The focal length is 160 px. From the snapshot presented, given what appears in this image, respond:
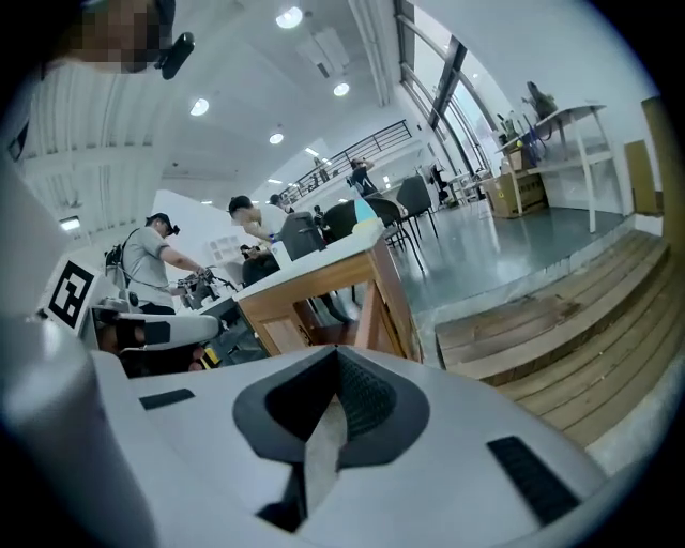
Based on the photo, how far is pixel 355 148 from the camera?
5.173 meters

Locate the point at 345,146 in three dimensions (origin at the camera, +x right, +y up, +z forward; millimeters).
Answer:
(133, 4611, 5226)

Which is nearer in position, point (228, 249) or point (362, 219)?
point (362, 219)

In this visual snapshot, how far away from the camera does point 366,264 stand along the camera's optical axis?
14.33 inches

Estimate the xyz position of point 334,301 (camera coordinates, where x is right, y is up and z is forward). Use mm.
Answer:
(-31, -142, 686)

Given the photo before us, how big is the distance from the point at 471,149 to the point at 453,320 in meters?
4.105

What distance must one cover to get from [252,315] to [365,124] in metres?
6.898

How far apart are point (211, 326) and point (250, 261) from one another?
1.143 meters

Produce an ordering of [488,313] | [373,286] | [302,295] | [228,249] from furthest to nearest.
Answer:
[228,249] → [488,313] → [302,295] → [373,286]

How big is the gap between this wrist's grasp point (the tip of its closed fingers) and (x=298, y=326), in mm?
443

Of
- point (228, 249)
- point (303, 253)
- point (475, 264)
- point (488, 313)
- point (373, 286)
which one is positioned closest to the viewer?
point (373, 286)

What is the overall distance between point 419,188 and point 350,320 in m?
1.741

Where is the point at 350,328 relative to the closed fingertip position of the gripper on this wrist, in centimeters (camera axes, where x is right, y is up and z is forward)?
(4.6, -21.0, 57.8)

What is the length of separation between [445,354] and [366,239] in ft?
2.015

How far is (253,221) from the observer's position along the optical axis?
1.220 m

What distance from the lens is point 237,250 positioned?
13.118ft

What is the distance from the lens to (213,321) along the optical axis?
129 mm

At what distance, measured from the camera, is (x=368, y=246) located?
344 millimetres

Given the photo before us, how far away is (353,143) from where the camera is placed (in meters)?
5.116

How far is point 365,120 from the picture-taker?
180.88 inches

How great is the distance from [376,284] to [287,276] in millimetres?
249

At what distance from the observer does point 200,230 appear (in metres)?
3.150

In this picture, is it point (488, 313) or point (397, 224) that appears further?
point (397, 224)

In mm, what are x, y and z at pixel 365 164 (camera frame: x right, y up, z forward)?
(387, 1692, 2342)

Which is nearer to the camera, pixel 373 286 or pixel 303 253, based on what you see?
pixel 373 286

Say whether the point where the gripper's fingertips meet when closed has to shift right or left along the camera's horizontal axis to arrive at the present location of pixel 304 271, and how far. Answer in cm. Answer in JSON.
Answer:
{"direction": "left", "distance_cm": 9.2}

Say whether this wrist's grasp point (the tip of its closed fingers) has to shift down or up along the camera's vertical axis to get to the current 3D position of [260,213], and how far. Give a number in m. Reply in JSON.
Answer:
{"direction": "up", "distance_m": 0.511}
